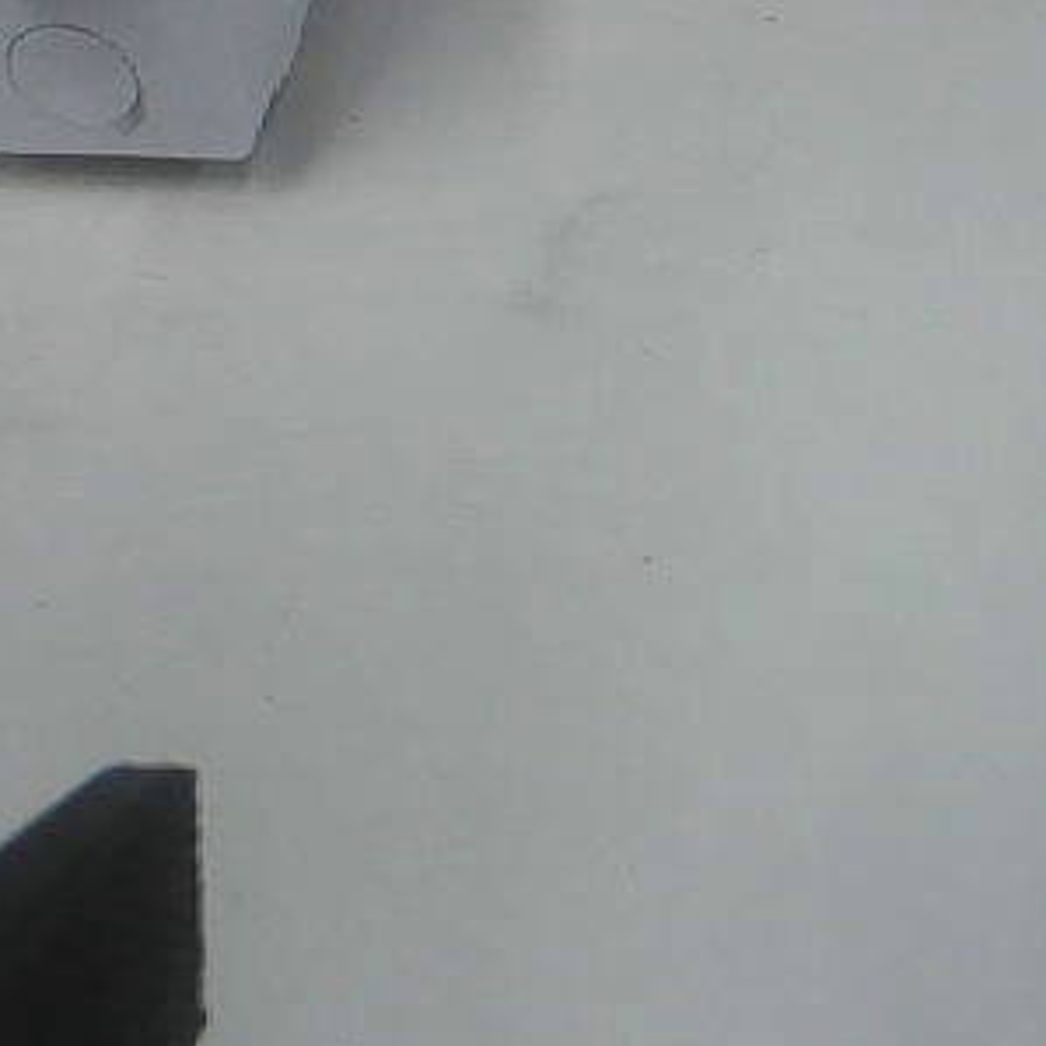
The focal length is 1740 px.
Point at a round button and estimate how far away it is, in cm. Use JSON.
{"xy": [75, 71], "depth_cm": 49.3}
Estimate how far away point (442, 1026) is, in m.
0.358
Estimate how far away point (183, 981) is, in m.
0.116
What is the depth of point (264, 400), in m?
0.474
